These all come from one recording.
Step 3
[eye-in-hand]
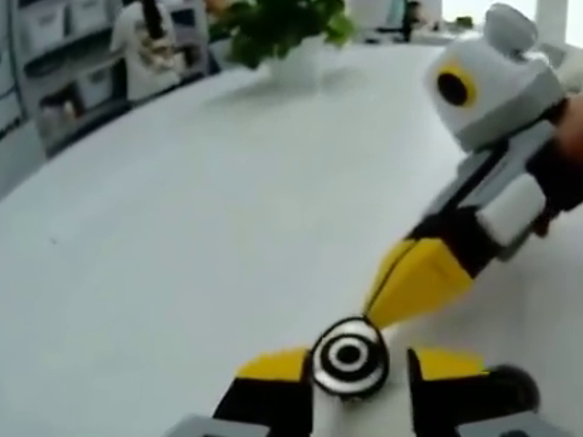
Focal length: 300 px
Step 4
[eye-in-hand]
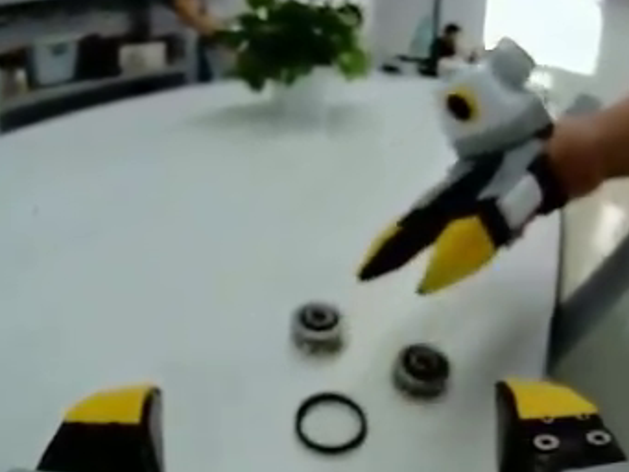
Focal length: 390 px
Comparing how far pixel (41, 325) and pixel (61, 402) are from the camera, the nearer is pixel (61, 402).
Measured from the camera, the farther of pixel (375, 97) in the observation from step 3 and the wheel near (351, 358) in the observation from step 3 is pixel (375, 97) in the observation from step 3.
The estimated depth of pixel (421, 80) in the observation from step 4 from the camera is 1671mm.
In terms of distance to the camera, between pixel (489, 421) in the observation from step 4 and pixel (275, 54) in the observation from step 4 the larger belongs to pixel (275, 54) in the observation from step 4.
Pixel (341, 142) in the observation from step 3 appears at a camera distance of 398mm.
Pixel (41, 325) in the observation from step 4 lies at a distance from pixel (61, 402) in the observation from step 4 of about 93mm.
